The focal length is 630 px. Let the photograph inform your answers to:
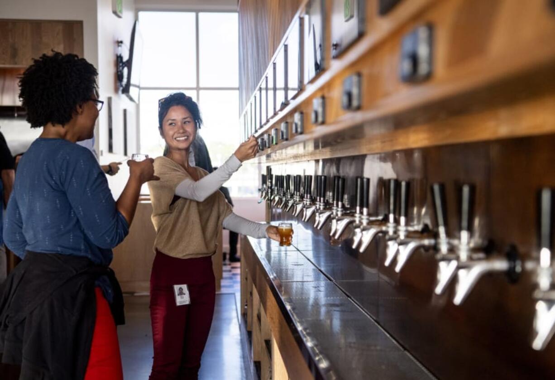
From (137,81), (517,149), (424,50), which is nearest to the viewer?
(424,50)

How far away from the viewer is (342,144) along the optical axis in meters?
2.10

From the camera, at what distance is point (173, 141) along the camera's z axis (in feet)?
10.5

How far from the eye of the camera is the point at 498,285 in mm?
1321

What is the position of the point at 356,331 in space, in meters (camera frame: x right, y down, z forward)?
(0.25, 0.45, 1.99)

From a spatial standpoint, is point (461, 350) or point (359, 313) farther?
point (359, 313)

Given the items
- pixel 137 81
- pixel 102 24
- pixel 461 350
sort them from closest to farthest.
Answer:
pixel 461 350 → pixel 102 24 → pixel 137 81

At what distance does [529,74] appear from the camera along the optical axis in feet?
2.35

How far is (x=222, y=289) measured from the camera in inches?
285

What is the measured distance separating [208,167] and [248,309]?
6.11 feet

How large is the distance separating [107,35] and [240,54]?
1.85 m

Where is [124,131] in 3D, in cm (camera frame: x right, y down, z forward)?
(-215, -82, 877)

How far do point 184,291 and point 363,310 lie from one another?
107 centimetres

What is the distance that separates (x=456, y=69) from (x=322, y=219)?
1.38 m

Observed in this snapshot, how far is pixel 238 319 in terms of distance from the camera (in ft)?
19.0

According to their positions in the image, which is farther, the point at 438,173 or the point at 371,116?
the point at 438,173

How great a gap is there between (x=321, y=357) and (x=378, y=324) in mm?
503

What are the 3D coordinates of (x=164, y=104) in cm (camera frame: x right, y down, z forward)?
(-59, -45, 328)

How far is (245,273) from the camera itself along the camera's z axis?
5.11 m

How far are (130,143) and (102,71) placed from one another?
2883 mm

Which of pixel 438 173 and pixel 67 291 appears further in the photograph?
pixel 67 291

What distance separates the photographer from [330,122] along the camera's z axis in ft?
5.34

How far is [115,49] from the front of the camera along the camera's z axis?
8008 millimetres
